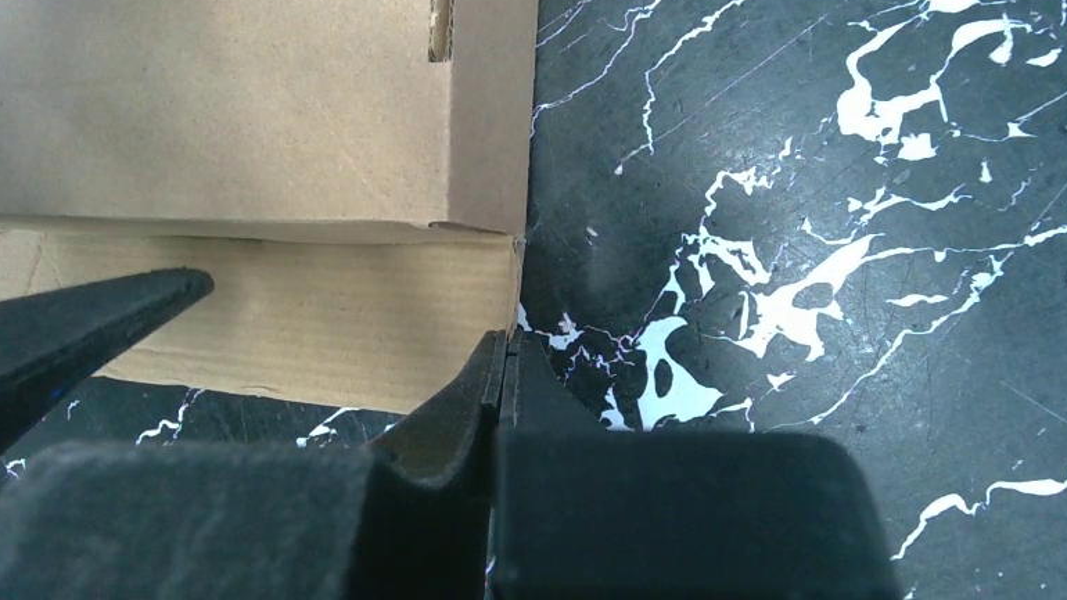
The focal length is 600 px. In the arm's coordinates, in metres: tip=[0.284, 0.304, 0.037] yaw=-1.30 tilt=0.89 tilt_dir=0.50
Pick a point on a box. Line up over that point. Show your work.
Box: pixel (259, 90)
Where the gripper would land: (528, 336)
Offset right in the image ≈ -0.041 m
Offset up in the image ≈ 0.056 m
Image right, in the arm's axes = (cos(yaw), sin(yaw)) = (cos(-1.30), sin(-1.30)) = (0.267, -0.964)
Image up, in the arm's axes = (-sin(yaw), cos(yaw)) = (0.964, 0.267)
Move = offset right * image right + offset up * image up = -0.041 * (0.267, -0.964) + 0.056 * (0.964, 0.267) = (0.043, 0.054) m
Target = tip + move = (0.284, 0.304) + (0.043, 0.054) = (0.327, 0.358) m
Length of the move = sqrt(0.043^2 + 0.054^2) = 0.069 m
Lined up to begin with (within 0.02 m)? 0.069 >= 0.02, so no
